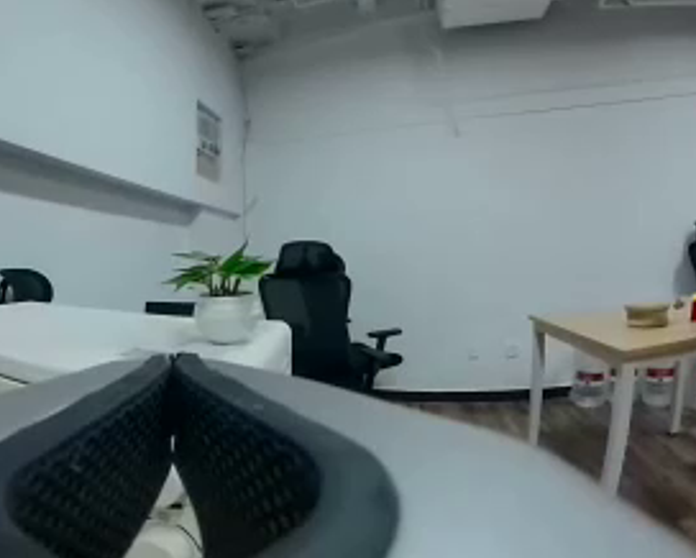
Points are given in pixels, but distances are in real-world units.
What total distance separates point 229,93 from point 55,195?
75.61 inches

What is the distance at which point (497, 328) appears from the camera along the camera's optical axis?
301.2cm

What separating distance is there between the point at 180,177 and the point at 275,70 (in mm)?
1574

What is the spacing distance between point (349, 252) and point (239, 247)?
0.862m

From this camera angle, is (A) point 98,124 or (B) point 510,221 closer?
(A) point 98,124

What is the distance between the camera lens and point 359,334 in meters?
3.098

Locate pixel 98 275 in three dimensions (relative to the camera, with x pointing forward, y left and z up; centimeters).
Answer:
(157.6, 113.4, -3.9)

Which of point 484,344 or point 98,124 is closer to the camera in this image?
point 98,124

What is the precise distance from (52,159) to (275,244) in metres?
2.053

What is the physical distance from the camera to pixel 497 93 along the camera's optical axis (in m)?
2.862

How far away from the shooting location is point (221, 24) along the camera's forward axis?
8.033ft

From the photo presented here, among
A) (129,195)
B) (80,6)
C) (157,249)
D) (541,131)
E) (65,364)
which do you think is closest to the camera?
(65,364)

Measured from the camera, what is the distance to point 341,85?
9.692 ft

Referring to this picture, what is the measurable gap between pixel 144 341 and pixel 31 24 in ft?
4.653

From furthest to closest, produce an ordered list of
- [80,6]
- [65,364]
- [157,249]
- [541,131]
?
[541,131] → [157,249] → [80,6] → [65,364]

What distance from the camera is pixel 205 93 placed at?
232.7 centimetres

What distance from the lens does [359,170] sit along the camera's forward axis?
2991 mm

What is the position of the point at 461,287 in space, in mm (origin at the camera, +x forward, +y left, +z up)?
(3003, -811, -77)

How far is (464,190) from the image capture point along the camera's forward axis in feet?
9.662

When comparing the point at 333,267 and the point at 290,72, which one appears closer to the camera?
the point at 333,267

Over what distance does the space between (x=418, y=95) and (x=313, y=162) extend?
3.185ft

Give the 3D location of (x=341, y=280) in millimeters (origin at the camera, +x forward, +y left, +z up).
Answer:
(2257, 34, -8)

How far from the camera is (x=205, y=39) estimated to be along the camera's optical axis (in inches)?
91.15
